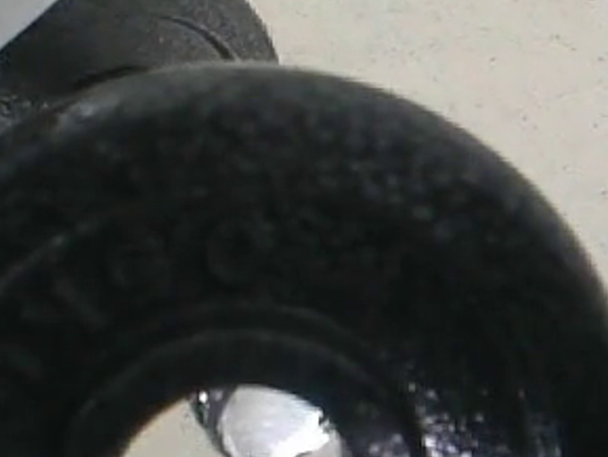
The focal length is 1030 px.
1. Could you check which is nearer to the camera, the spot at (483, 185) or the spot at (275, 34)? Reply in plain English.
The spot at (483, 185) is nearer.
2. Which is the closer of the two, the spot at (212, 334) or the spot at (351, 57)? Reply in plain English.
The spot at (212, 334) is the nearer one.
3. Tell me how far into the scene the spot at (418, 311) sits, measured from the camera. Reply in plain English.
The spot at (418, 311) sits about 9.3 cm away.
